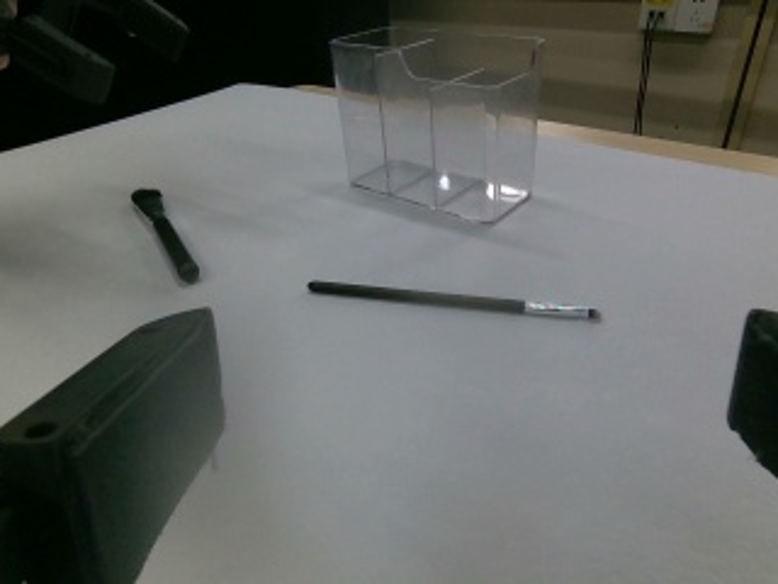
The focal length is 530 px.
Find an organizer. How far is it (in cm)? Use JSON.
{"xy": [436, 88], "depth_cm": 30.3}
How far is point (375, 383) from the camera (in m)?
0.224
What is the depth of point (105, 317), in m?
0.273
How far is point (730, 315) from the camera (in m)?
0.248
